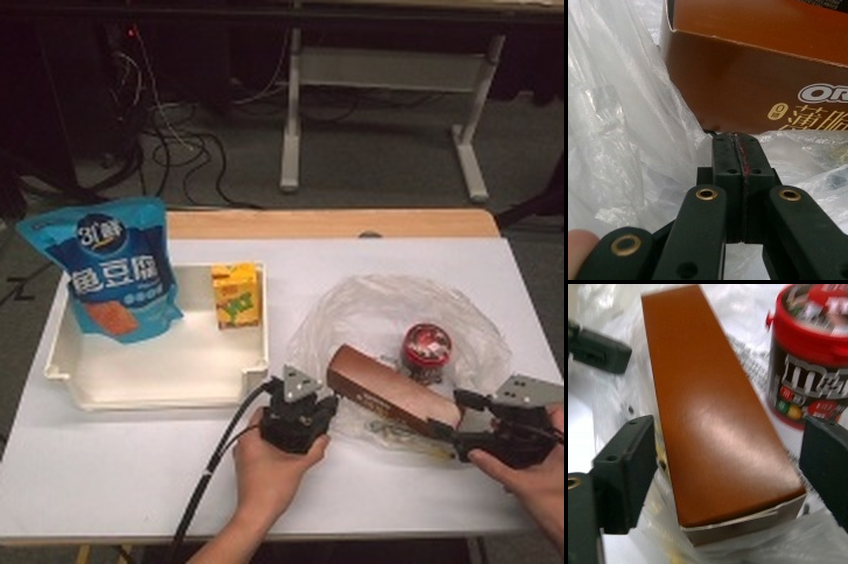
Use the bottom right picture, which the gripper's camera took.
> So how far away from us is the tub near 833,348 in this picture (cm)?
11.7
> Which object, pixel 837,420 or pixel 774,305, has more distance to the camera?
pixel 774,305
> How far away from the viewer does pixel 812,478 sit (cm)?
9.4
> Tell me: pixel 736,515 or pixel 612,405, which is nearer the camera?
pixel 736,515
> Please report the distance between the lens and pixel 835,431. [cm]
8.5
> Along the viewing direction, how far away is pixel 700,374 (cm)?
14.1
